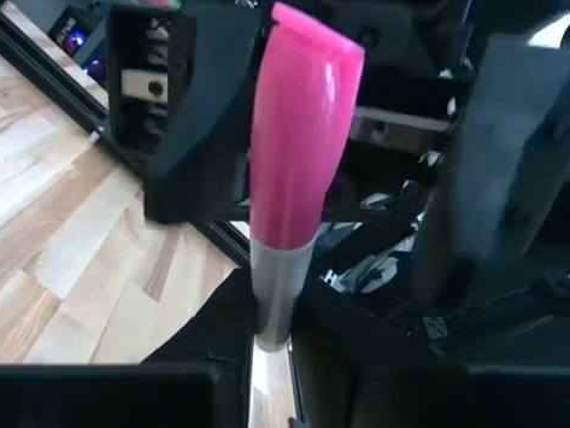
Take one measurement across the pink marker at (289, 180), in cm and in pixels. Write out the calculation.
Real size ≈ 1.3 cm
Edges: (250, 172), (328, 188)
Size in pixels = √((328 - 250)² + (188 - 172)²) = 80 px
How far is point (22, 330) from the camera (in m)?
0.288
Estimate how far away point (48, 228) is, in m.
0.380
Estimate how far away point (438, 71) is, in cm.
12.5
